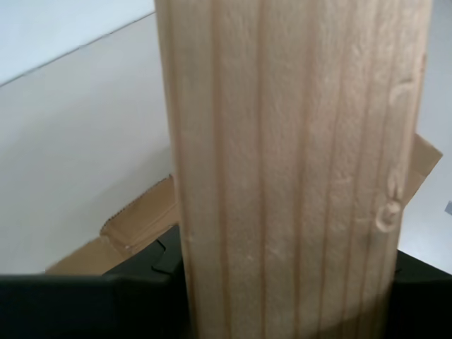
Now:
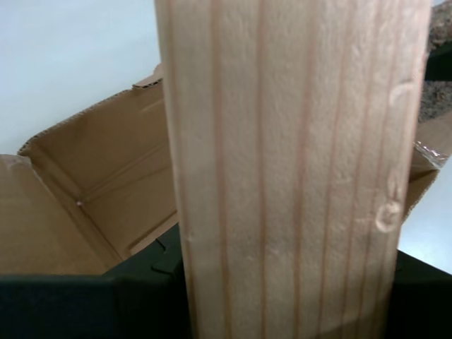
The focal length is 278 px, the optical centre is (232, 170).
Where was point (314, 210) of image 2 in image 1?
moved
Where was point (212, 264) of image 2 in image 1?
moved
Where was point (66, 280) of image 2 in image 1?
on the gripper
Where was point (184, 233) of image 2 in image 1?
on the gripper
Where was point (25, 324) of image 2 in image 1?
on the gripper
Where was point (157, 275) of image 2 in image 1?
on the gripper
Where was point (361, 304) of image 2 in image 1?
on the gripper
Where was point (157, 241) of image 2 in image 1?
on the gripper
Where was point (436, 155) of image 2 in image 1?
hidden
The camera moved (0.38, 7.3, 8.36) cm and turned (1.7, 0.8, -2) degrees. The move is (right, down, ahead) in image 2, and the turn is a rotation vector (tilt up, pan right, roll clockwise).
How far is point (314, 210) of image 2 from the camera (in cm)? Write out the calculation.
Match in image 1: it moved, so can't triangulate
Depth ≈ 5.4 cm
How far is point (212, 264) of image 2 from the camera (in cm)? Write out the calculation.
Match in image 1: it moved, so can't triangulate
Depth ≈ 5.7 cm
